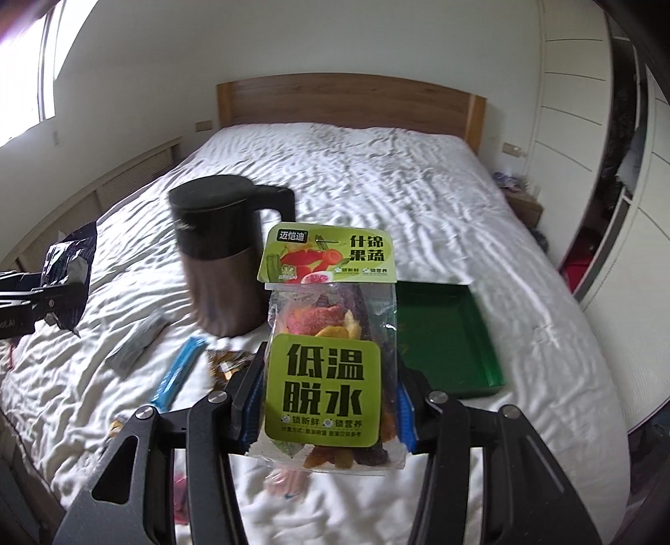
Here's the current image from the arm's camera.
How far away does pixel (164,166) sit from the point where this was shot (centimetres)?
approximately 161.7 centimetres
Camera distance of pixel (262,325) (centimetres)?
approximately 42.2 centimetres
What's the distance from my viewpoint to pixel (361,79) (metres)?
approximately 1.245 metres
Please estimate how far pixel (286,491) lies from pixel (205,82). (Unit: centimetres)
approximately 225.5 centimetres
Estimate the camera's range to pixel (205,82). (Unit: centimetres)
approximately 136.0 centimetres
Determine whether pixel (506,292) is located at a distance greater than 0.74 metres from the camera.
nope
